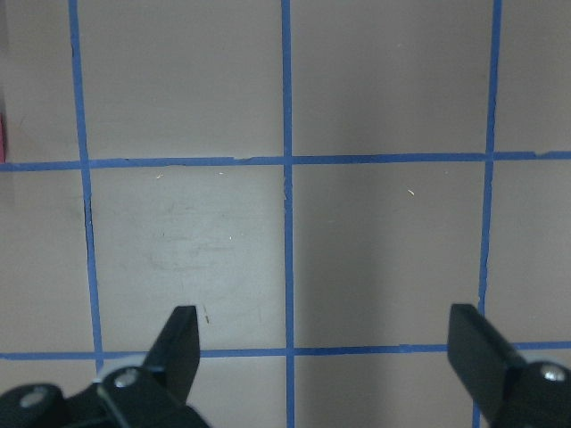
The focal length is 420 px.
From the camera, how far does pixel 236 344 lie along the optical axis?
525 mm

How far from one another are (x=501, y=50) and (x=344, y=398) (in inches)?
18.26

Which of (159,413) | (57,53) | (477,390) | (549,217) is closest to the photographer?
(159,413)

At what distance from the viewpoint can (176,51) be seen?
47.5 cm

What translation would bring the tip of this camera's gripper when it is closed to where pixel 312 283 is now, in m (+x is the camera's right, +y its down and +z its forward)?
(0.013, 0.049, 0.356)

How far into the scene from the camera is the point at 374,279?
0.515 m

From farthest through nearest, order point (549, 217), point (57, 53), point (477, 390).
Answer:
point (549, 217)
point (57, 53)
point (477, 390)

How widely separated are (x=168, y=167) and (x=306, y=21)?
0.231 meters

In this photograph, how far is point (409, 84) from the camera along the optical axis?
483 mm

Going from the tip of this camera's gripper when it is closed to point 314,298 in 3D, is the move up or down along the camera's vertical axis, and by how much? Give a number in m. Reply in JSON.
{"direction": "down", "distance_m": 0.067}

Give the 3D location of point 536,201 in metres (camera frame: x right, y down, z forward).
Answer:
(0.296, -0.014, 0.504)

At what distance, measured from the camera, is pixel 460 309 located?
0.137 meters

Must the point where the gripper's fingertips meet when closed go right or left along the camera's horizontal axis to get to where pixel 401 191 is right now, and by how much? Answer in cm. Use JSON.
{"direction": "right", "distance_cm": 11.8}

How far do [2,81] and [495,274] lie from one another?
630 mm

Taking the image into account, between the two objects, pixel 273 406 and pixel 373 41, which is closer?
pixel 373 41

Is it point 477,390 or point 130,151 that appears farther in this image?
point 130,151

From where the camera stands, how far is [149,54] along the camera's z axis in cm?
47.6

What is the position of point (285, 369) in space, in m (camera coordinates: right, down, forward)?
(-0.009, 0.200, 0.530)

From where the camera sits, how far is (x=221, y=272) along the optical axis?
0.512m

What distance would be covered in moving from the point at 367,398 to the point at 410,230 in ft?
0.737

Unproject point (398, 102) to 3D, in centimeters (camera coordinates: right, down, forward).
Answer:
(12.3, -12.8, 48.6)

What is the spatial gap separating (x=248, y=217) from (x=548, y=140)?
368 mm

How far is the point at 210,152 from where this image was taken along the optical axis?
49.2cm

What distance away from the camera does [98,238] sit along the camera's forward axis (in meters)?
0.505

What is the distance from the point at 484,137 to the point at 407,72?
12.0 cm

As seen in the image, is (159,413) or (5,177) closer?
(159,413)

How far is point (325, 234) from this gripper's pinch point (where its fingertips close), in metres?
0.349
